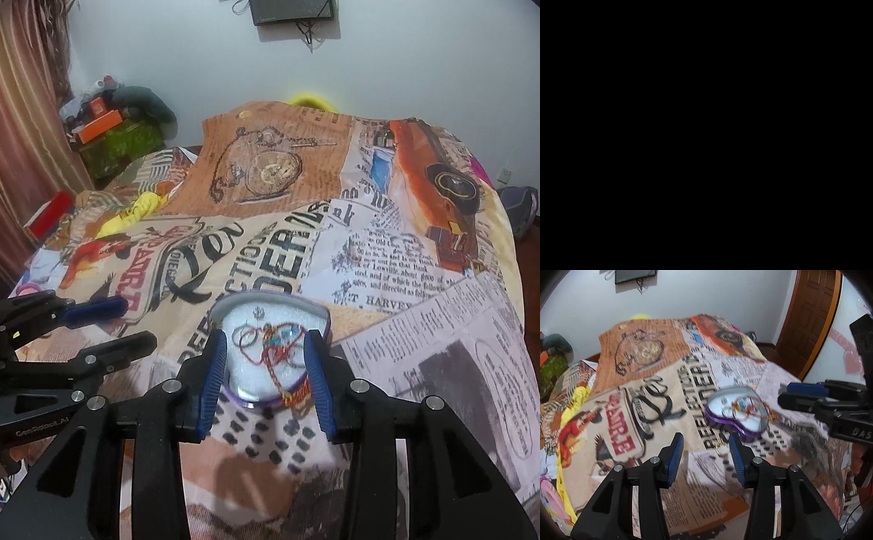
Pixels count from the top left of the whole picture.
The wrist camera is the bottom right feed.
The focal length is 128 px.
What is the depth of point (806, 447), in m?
0.156
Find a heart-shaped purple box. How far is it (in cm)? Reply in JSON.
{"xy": [735, 413], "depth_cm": 19.2}
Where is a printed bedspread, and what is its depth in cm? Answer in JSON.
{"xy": [657, 378], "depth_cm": 29.4}
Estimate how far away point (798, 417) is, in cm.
21.9
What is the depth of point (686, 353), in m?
0.429
